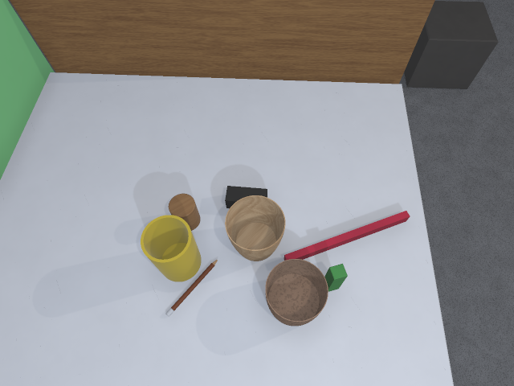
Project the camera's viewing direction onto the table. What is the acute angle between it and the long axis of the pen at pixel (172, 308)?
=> around 41 degrees
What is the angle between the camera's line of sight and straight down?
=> around 29 degrees
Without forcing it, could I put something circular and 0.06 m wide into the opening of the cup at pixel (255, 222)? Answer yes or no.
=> yes
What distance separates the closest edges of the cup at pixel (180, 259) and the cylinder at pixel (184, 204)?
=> around 0.02 m
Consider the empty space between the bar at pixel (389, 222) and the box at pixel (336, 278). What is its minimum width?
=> around 0.04 m
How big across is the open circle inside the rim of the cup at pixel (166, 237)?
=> around 0.06 m
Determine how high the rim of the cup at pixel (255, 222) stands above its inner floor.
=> around 0.08 m
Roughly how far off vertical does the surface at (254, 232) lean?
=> around 90 degrees
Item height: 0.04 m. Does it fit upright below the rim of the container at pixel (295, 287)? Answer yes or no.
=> yes
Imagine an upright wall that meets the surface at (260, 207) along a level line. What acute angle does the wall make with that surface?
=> around 7 degrees
